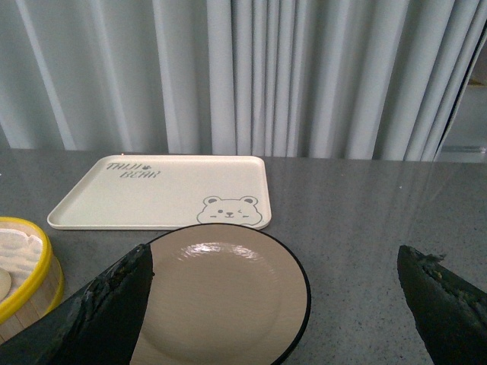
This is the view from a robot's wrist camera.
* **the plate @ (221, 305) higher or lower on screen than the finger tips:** Lower.
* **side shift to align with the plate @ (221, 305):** Left: 3.4 centimeters.
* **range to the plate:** 35.3 centimeters.
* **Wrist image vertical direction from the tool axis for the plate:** Down.
